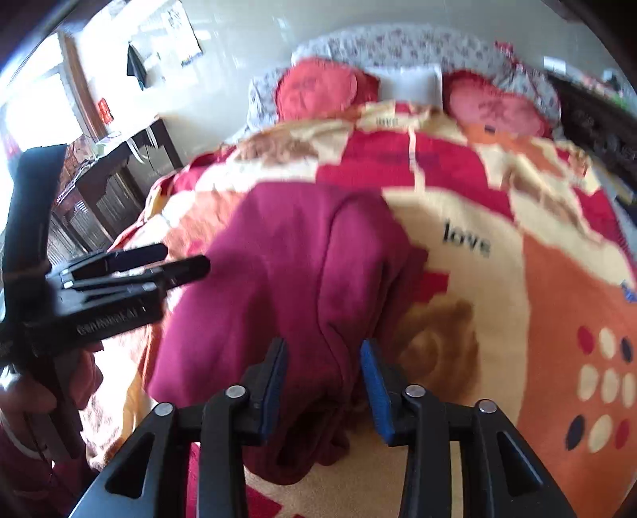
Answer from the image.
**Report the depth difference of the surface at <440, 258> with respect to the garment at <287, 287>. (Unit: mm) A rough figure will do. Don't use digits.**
forty millimetres

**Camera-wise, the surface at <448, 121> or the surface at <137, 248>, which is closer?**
the surface at <137, 248>

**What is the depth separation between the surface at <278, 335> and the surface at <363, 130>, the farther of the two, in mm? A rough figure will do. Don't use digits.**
two hundred ninety-five millimetres

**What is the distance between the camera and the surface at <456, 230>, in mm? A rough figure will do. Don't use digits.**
two hundred twenty millimetres

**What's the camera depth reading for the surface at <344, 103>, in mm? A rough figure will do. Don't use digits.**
five hundred eighty-seven millimetres

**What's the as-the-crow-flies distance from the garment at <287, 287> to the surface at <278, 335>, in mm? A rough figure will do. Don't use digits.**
thirty-seven millimetres

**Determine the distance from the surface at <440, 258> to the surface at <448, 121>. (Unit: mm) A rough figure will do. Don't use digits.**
four hundred sixty-nine millimetres

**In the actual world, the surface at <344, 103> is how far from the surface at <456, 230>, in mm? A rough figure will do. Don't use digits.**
six hundred nine millimetres

